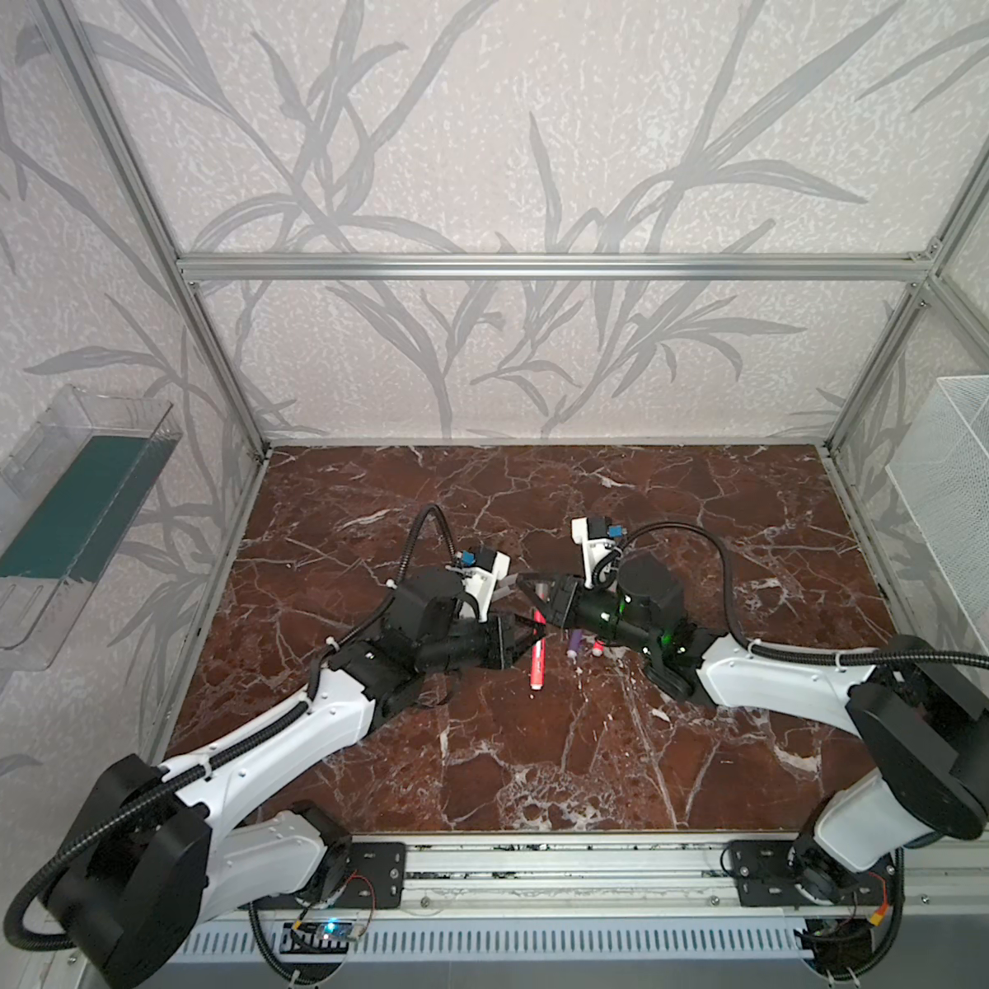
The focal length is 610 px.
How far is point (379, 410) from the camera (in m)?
1.223
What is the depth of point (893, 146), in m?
0.855
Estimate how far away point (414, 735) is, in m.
0.869
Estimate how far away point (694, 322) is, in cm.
107.0
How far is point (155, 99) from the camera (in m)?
0.798
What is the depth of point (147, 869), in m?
0.404
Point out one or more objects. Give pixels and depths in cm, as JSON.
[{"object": "aluminium frame crossbar", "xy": [198, 269], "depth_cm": 95.3}]
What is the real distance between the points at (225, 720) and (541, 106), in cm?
96.6
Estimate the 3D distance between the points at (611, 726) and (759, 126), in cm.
86.6
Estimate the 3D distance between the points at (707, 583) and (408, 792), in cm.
57.3
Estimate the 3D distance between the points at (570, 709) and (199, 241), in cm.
91.7
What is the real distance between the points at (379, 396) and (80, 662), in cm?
64.9
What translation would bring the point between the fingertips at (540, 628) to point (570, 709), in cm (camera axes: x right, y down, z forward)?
4.8, 13.9, 9.5
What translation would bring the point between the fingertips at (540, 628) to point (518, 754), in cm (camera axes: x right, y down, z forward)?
-2.8, 18.9, 5.4
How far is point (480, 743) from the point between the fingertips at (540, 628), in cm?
20.7
